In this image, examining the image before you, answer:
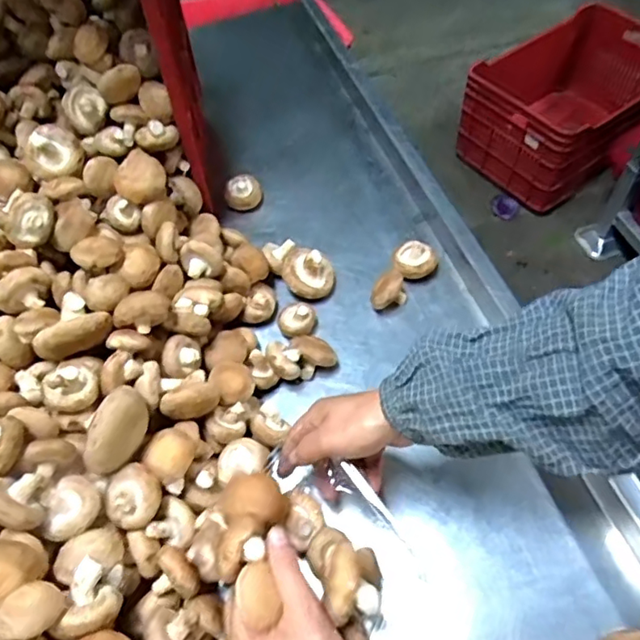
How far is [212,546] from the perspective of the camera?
470 mm

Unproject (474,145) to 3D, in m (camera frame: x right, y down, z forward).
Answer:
(0.501, -0.564, 1.840)

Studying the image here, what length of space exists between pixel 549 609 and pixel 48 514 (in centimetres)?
43.1

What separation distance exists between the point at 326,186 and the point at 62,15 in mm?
379

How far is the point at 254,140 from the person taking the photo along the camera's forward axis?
0.879m

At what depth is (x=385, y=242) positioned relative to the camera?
2.429 ft

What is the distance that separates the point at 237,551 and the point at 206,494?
0.365 ft

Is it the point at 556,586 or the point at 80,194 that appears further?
the point at 80,194

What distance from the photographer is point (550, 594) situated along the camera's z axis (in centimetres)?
50.1

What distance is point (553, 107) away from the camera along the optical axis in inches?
81.62

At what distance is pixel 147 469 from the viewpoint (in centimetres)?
48.5

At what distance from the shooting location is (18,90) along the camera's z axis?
619mm

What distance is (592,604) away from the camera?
19.42 inches

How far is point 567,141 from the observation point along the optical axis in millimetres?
1612

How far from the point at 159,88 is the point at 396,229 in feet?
1.096

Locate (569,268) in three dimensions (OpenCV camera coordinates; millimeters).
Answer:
(806, -166, 1839)

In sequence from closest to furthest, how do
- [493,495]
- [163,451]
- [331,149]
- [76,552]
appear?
[76,552] → [163,451] → [493,495] → [331,149]

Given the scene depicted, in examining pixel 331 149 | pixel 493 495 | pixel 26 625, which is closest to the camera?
pixel 26 625

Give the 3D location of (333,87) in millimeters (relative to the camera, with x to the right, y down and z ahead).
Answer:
(22, -383, 938)

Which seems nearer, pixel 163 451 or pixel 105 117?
pixel 163 451

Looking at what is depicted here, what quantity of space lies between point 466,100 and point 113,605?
1769 mm

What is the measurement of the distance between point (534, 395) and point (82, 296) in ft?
1.375

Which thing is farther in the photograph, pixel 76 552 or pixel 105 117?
pixel 105 117
